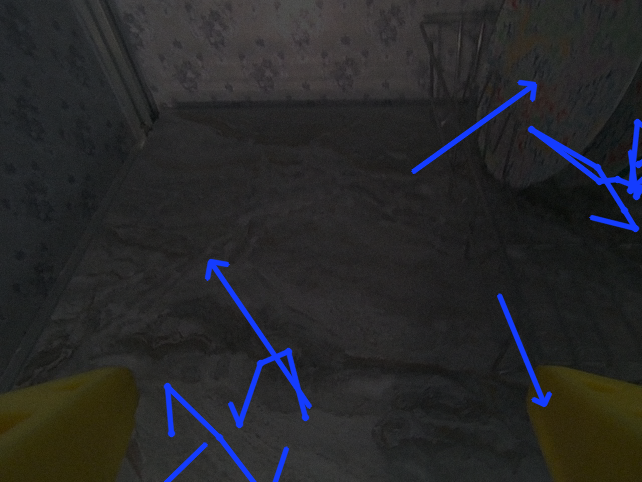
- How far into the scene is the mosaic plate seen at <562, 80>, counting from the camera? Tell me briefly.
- 13.8 in or so.
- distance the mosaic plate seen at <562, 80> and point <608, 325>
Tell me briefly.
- Around 8.6 in.
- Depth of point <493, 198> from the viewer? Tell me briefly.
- It's roughly 17.1 in from the lens.
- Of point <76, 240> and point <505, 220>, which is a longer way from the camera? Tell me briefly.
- Point <76, 240> sits farther back.
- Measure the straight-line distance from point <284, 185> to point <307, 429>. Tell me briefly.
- Around 10.6 in.
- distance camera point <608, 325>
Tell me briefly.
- It's about 13.1 in away.
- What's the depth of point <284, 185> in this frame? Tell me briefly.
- About 18.2 in from the camera.
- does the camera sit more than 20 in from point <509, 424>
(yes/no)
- no
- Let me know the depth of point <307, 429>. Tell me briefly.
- Depth: 11.5 in.
